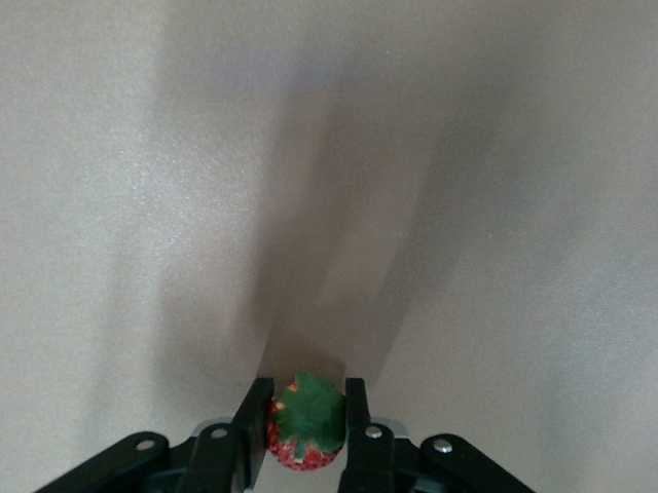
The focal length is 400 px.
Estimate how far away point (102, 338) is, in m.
0.139
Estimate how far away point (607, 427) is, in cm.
18.3
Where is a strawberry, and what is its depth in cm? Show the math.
Pixel: (305, 421)
Opposite edges: (306, 372), (306, 469)
Span in pixels = 469 - 372 = 97 px
Physical span: about 3.2 cm
Distance = focal length * physical span / span in pixels = 400 * 3.2 / 97 = 13.2 cm
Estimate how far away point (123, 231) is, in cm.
13.0
